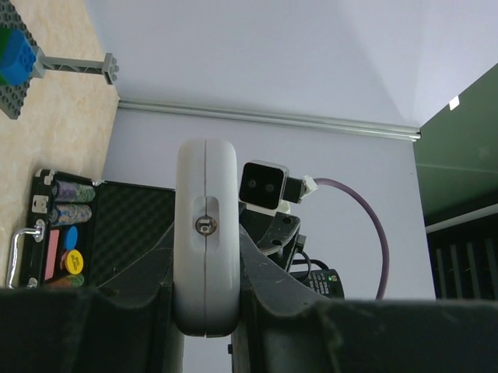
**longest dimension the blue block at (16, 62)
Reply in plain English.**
2.4 in or so.

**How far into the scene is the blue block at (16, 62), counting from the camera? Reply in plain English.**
Its depth is about 16.2 in.

